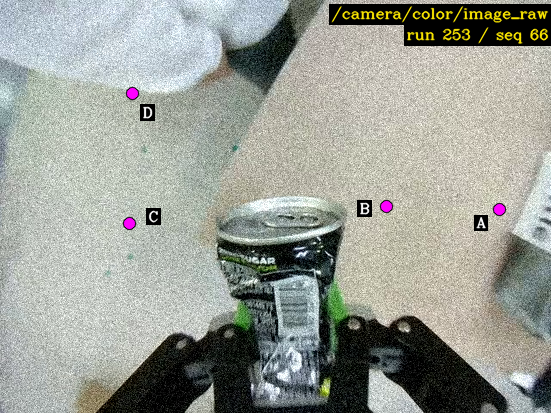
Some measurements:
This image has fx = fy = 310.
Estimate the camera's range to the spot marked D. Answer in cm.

About 103 centimeters from the camera.

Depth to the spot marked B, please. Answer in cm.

26 centimeters or so.

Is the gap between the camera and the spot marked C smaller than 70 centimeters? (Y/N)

N

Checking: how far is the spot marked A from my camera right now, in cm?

About 27 centimeters.

